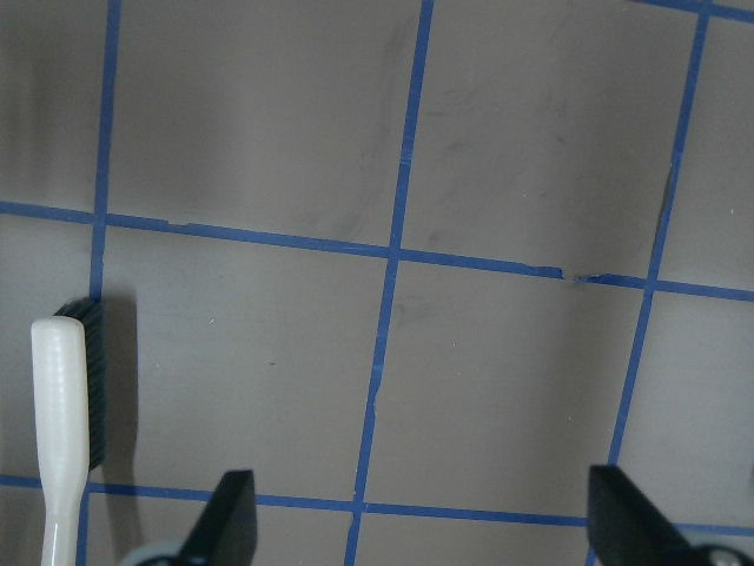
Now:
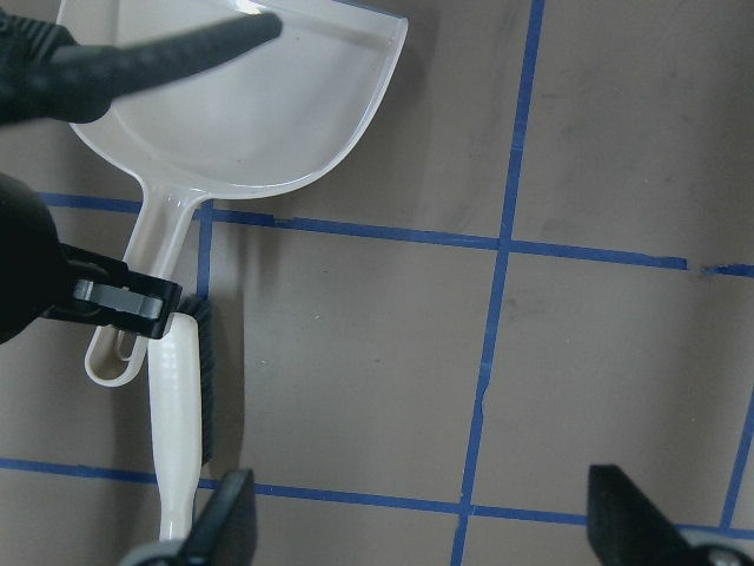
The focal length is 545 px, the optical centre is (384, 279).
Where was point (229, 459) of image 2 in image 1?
[122, 462]
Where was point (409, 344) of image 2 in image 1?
[303, 348]
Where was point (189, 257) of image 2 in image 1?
[81, 260]
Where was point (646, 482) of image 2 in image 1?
[528, 478]
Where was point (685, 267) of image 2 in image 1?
[560, 276]
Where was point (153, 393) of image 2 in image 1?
[38, 396]
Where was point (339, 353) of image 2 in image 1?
[234, 356]
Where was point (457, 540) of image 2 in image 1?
[351, 537]
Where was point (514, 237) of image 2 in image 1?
[403, 246]
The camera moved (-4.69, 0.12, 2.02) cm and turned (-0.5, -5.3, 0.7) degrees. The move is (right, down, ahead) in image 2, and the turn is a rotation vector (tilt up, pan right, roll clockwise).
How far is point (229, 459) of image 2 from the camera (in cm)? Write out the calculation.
Match in image 1: (122, 462)
Lens distortion: small
Corrected for the turn = (122, 462) rotated by (0.5, 5.3, -0.7) degrees = (184, 453)
Disparity in x = 184 - 229 = -45 px
Pixels from centre = 184 - 384 = -200 px
Depth = (focal length × move right - pixels from centre × move ahead) / disparity = (545 × (-4.69) - (-200) × 2.02) / (-45) = (-2556.05 - (-404)) / (-45) = -2152.05 / (-45) = 47.8 cm
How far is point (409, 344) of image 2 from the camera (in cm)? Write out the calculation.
Match in image 1: (303, 348)
Lens distortion: small
Corrected for the turn = (303, 348) rotated by (0.5, 5.3, -0.7) degrees = (355, 343)
Disparity in x = 355 - 409 = -54 px
Pixels from centre = 355 - 384 = -29 px
Depth = (focal length × move right - pixels from centre × move ahead) / disparity = (545 × (-4.69) - (-29) × 2.02) / (-54) = (-2556.05 - (-58.58)) / (-54) = -2497.47 / (-54) = 46.2 cm
